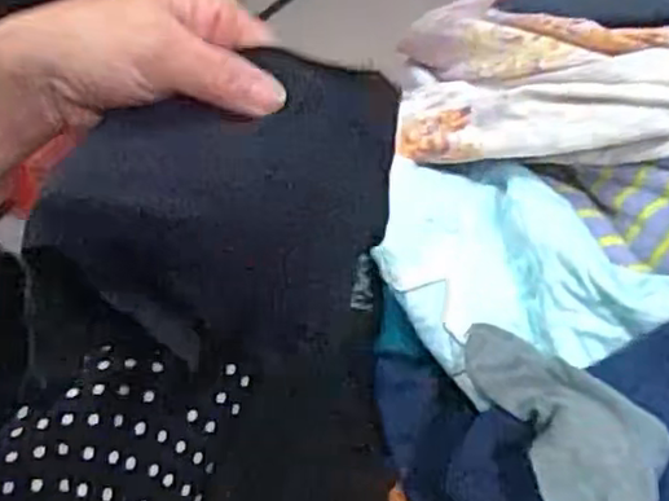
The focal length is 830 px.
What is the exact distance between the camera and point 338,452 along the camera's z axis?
66.1 centimetres

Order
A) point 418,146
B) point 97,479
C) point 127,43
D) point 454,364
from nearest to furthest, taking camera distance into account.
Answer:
point 127,43, point 97,479, point 454,364, point 418,146

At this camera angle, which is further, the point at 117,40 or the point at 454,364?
the point at 454,364

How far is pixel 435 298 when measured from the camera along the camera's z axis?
64.4 centimetres

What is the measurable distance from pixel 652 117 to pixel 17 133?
0.436m

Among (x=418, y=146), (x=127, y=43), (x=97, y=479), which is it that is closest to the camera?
(x=127, y=43)

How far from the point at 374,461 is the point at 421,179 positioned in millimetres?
236

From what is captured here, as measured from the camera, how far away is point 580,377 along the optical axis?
582 mm

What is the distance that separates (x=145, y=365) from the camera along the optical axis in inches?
24.50

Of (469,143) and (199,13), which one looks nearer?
(199,13)

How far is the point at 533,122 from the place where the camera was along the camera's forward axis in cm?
64.4

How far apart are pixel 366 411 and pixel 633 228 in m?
0.253

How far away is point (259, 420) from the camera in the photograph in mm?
658

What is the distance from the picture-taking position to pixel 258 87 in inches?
13.97

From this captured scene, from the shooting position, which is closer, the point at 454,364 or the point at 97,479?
the point at 97,479

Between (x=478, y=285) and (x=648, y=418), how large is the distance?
0.159m

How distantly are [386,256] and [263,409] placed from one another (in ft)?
0.513

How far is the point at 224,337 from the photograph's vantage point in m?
0.660

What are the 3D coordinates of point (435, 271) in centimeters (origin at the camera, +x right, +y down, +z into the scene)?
(7.9, 1.6, 65.2)

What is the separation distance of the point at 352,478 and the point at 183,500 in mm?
136

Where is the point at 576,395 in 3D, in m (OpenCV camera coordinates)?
(0.168, 0.101, 0.578)

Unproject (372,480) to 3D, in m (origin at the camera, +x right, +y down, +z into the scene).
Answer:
(0.029, 0.183, 0.657)

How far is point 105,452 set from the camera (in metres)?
0.578
